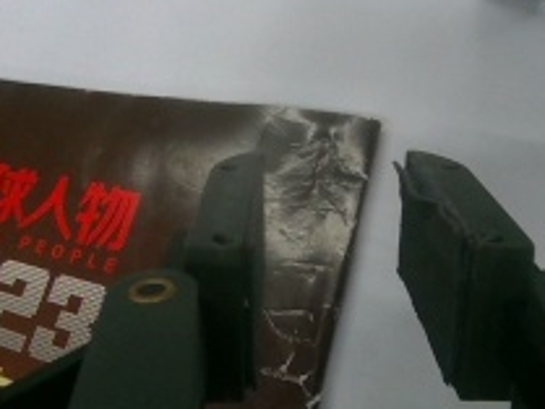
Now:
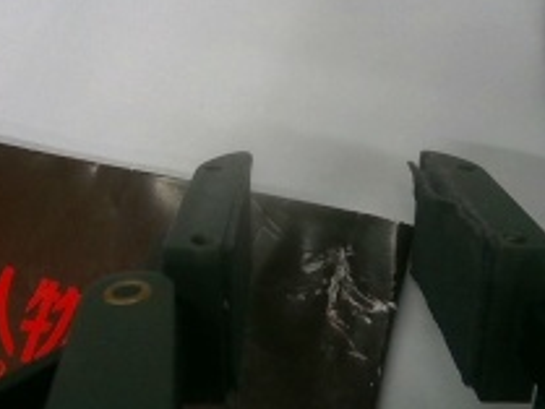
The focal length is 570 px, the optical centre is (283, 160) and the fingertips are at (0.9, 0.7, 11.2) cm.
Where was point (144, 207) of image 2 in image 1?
[172, 125]
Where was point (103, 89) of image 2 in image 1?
[133, 43]
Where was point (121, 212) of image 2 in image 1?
[153, 130]
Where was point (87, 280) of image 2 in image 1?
[128, 180]
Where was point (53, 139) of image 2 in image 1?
[94, 80]
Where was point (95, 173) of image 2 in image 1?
[131, 104]
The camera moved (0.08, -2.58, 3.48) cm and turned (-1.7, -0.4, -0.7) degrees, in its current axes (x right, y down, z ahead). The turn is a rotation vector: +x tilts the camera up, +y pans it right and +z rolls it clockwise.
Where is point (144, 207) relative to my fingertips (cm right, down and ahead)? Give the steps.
Same point in image 1: (172, 125)
Lens distortion: small
Without the rotation = (172, 125) rotated by (1.7, 0.4, 0.7) degrees = (176, 107)
Parallax in y = 107 - 207 = -100 px
Pixels from centre = 107 - 160 = -53 px
Depth = (focal length * move down - pixels from centre * move ahead) / parallax = (570 * (-2.58) - (-53) * 3.48) / (-100) = (-1470.6 - (-184.44)) / (-100) = -1286.16 / (-100) = 12.9 cm
Right of the camera = (x - centre x) * depth / focal length = (144 - 283) * 12.9 / 570 = -3.1 cm
Down from the camera = (y - centre y) * depth / focal length = (207 - 160) * 12.9 / 570 = 1.1 cm
From the fingertips = (right, down, depth) - fingertips = (-3.1, 1.1, 12.9) - (0.9, 0.7, 11.2) = (-4.0, 0.4, 1.7) cm
Between the fingers? maybe
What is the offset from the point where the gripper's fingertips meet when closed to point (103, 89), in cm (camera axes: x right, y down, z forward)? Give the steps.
Same point in image 1: (133, 43)
Lens distortion: small
Without the rotation = (133, 43) rotated by (1.7, 0.4, 0.7) degrees = (138, 24)
Parallax in y = 24 - 89 = -65 px
Pixels from centre = 24 - 160 = -136 px
Depth = (focal length * move down - pixels from centre * move ahead) / parallax = (570 * (-2.58) - (-136) * 3.48) / (-65) = (-1470.6 - (-473.28)) / (-65) = -997.32 / (-65) = 15.3 cm
Right of the camera = (x - centre x) * depth / focal length = (103 - 283) * 15.3 / 570 = -4.8 cm
Down from the camera = (y - centre y) * depth / focal length = (89 - 160) * 15.3 / 570 = -1.9 cm
From the fingertips = (right, down, depth) - fingertips = (-4.8, -1.9, 15.3) - (0.9, 0.7, 11.2) = (-5.7, -2.6, 4.1) cm
Between the fingers? no
